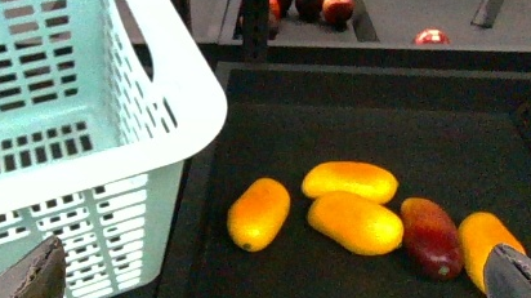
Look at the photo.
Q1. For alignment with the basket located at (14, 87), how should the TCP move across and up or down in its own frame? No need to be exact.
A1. It's 21 cm left and 12 cm down.

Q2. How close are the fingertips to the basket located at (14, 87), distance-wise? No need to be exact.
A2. I'd put it at 42 cm.

